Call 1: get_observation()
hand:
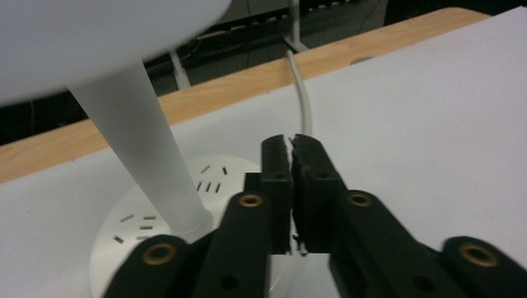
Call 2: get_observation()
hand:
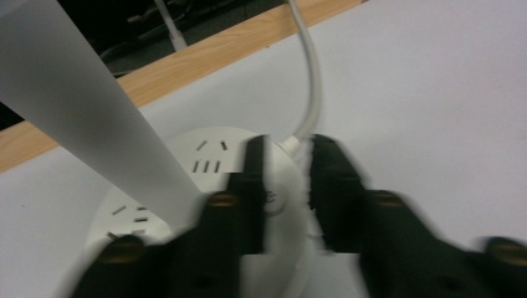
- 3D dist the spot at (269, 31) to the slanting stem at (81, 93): 27 centimetres
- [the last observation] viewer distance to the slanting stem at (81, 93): 6 centimetres
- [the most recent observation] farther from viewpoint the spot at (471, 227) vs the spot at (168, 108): the spot at (168, 108)
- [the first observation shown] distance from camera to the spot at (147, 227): 15 centimetres
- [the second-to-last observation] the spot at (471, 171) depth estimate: 19 centimetres
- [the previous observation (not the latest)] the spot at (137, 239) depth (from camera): 15 centimetres
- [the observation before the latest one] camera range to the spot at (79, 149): 28 centimetres
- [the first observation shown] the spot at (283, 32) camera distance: 181 centimetres
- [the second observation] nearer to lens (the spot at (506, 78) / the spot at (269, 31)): the spot at (506, 78)
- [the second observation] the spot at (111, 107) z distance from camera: 7 centimetres
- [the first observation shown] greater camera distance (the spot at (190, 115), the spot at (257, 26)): the spot at (257, 26)
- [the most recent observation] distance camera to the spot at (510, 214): 13 centimetres
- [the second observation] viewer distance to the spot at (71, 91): 6 centimetres
